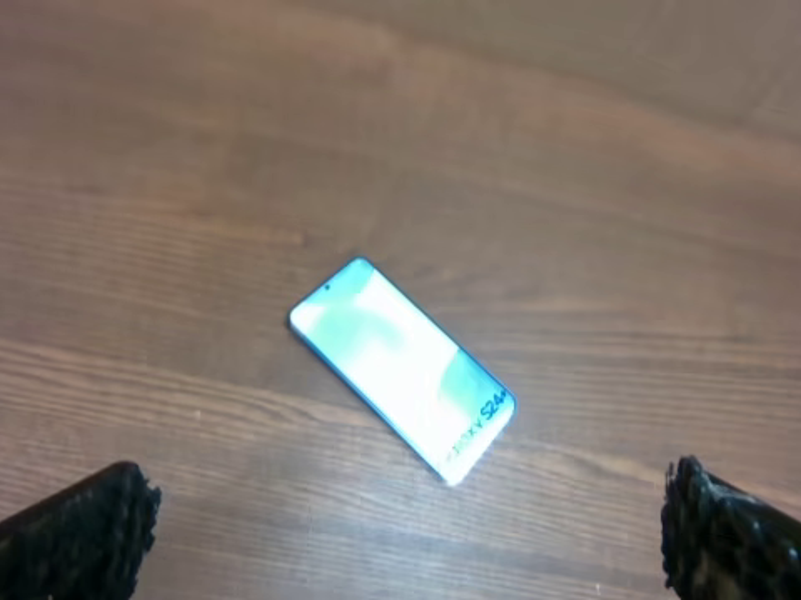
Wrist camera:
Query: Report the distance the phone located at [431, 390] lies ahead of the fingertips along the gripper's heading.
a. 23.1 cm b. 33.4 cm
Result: a.
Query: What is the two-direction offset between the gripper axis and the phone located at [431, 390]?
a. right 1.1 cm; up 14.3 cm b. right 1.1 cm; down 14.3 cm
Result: b.
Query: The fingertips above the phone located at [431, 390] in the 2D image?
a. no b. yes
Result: a.
